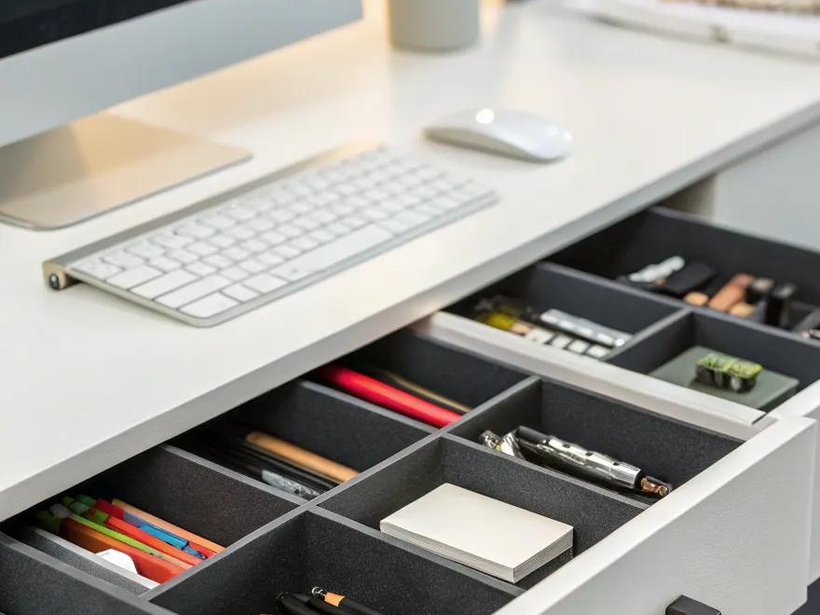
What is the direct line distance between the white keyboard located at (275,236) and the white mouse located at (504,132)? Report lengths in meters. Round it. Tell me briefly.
Approximately 0.2m.

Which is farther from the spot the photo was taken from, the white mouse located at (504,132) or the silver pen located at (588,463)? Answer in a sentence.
It's the white mouse.

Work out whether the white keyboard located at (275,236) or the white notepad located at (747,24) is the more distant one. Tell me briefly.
the white notepad

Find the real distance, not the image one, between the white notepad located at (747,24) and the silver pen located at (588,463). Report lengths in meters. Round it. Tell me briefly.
Best guess: 0.6m.

